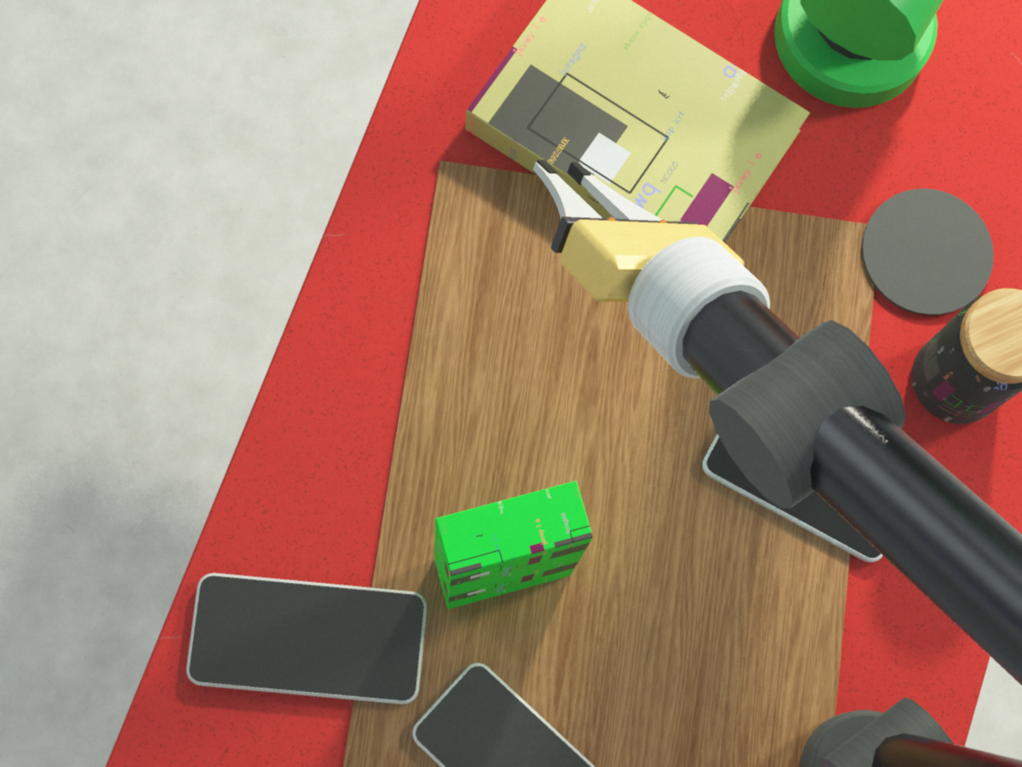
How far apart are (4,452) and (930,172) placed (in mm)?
1221

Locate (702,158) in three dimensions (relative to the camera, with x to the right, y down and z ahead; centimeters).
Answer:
(13.9, -16.3, 125.2)

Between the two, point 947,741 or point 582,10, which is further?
point 582,10

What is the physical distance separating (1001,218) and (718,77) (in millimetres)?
239

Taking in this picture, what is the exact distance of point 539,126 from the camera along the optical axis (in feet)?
4.108

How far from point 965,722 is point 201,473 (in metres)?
1.113

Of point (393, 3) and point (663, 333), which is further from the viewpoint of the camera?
point (393, 3)

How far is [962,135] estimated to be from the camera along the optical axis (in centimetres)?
130.6

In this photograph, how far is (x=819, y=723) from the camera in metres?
1.191

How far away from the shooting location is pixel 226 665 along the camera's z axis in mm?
1174

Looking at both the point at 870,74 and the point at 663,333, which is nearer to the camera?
the point at 663,333

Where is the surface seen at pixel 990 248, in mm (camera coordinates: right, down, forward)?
(357, -100, 1278)

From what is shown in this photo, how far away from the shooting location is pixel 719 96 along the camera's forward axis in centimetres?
126.4

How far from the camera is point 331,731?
3.862ft

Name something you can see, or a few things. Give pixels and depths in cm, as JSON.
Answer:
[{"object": "jar", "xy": [973, 360], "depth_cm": 113.5}, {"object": "phone", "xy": [307, 638], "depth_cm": 118.1}]

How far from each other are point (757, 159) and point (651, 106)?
8.7 centimetres

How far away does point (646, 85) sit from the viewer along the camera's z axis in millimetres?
1264

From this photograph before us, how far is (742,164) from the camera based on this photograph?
125.2 centimetres
